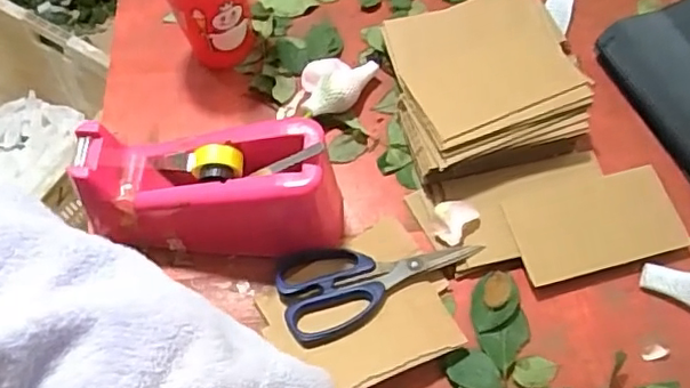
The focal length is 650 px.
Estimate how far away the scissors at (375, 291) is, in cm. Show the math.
Edges: (284, 303), (484, 246)
Actual size across the view ≈ 16.4 cm
Apparent size = √((484 − 284)² + (303 − 246)²) = 208 px
Distance from the camera = focal length × actual size ÷ apparent size = 650 × 16.4 ÷ 208 = 51.2 cm
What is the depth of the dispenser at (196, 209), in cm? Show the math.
Edges: (74, 188), (338, 185)
Actual size across the view ≈ 20.7 cm
Apparent size = √((338 − 74)² + (188 − 185)²) = 264 px
Distance from the camera = focal length × actual size ÷ apparent size = 650 × 20.7 ÷ 264 = 51.0 cm
